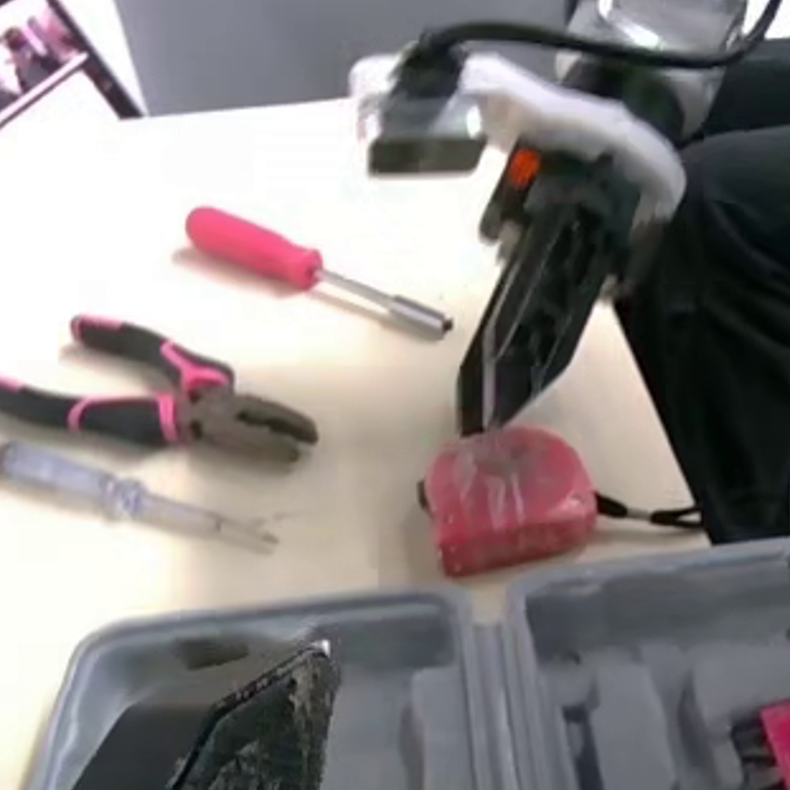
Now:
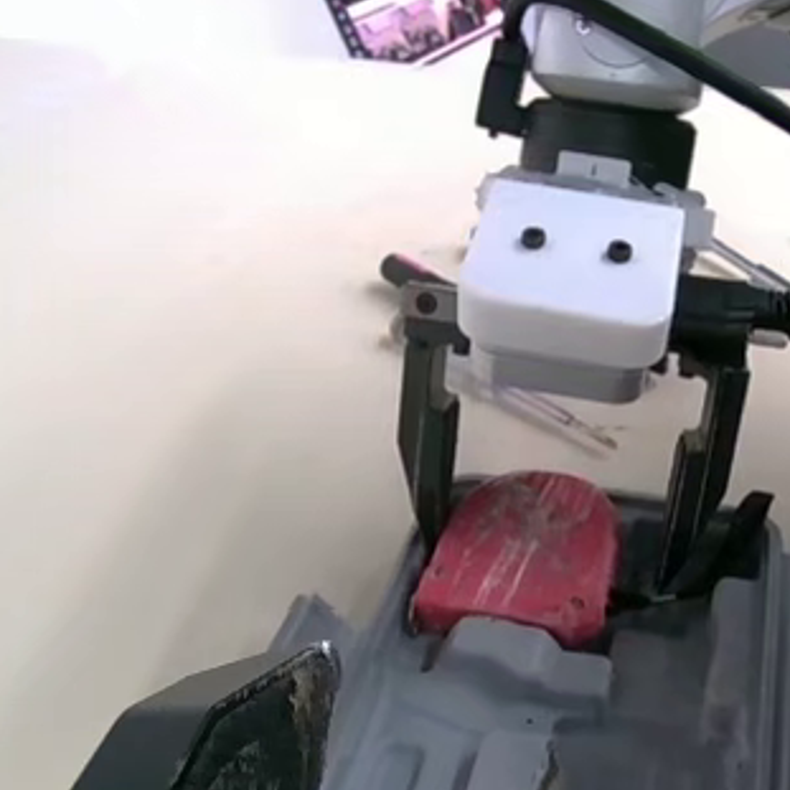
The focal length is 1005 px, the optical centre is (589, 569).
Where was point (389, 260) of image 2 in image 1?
out of view
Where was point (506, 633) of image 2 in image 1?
out of view
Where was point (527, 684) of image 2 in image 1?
out of view
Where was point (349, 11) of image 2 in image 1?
out of view
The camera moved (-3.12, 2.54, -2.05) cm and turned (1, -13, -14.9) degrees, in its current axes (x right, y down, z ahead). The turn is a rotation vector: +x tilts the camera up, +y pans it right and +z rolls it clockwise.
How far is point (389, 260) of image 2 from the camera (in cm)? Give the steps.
Same point in image 1: out of view, so can't triangulate
Estimated depth ≈ 46.1 cm
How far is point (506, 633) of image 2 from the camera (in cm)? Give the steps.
Same point in image 1: out of view, so can't triangulate
Estimated depth ≈ 28.2 cm
